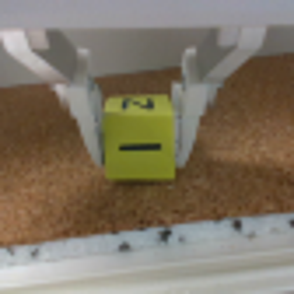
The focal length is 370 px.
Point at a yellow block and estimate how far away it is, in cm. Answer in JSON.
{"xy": [138, 131], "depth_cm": 16.7}
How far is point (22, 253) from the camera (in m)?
0.14
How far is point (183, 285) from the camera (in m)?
0.12
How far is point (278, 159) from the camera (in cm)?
17.5
